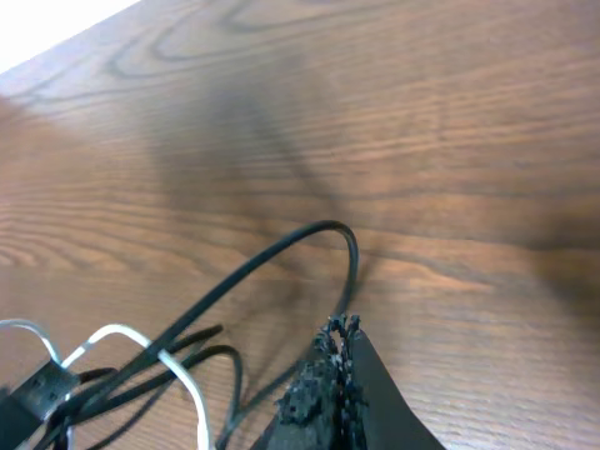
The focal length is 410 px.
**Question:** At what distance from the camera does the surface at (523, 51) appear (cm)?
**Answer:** 21.5 cm from the camera.

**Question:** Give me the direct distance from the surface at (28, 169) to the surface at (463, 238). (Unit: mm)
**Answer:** My estimate is 559 mm.

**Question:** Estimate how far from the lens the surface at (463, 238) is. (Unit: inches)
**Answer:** That's 7.9 in.

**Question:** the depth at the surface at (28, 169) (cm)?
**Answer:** It's 54.4 cm away.

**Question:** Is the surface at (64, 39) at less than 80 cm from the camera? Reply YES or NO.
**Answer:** YES

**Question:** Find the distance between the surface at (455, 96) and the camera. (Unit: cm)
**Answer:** It's about 22.9 cm away.

